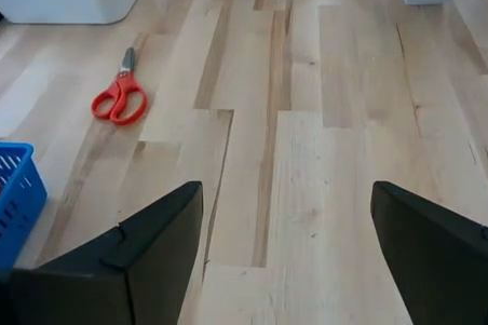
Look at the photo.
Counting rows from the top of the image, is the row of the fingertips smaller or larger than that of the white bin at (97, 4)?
The row number is larger for the fingertips.
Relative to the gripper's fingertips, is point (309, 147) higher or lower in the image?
Point (309, 147) is higher in the image.
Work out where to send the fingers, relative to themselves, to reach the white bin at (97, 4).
Estimate: 0.216 m left, 0.059 m up and 0.376 m forward.
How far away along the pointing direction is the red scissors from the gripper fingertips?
The red scissors are 0.274 m ahead.
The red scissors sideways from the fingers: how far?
0.156 m left.
